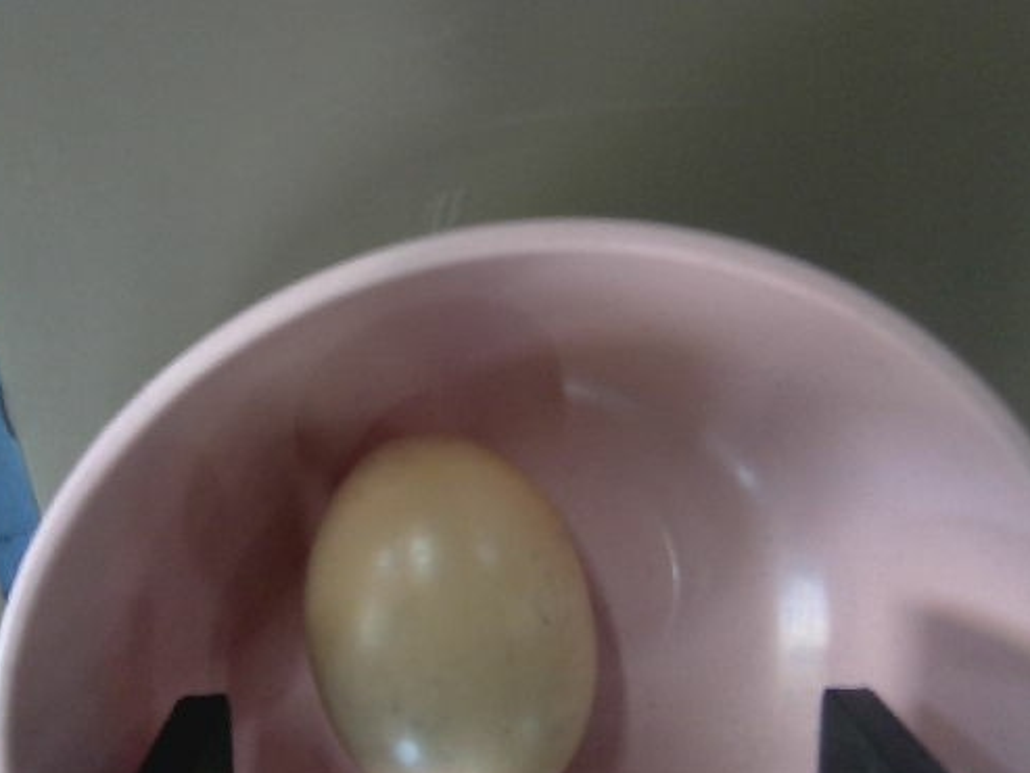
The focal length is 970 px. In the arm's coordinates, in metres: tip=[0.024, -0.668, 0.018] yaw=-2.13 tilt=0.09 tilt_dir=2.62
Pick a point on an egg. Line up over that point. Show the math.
Egg: at (450, 627)
Where the gripper would land: (519, 715)
Offset right in the picture ~ -0.013 m
Offset up in the picture ~ 0.024 m
Picture right, in the arm's axes = (cos(yaw), sin(yaw)) = (cos(-2.13), sin(-2.13)) = (-0.531, -0.848)
Picture up, in the arm's axes = (-sin(yaw), cos(yaw)) = (0.848, -0.531)
Move = offset right * picture right + offset up * picture up = -0.013 * (-0.531, -0.848) + 0.024 * (0.848, -0.531) = (0.027, -0.002) m
Target = tip + move = (0.024, -0.668) + (0.027, -0.002) = (0.051, -0.670) m
Distance to move = sqrt(0.027**2 + (-0.002)**2) = 0.027 m
Lined up before the move (within 0.02 m)? 0.027 >= 0.02, so no
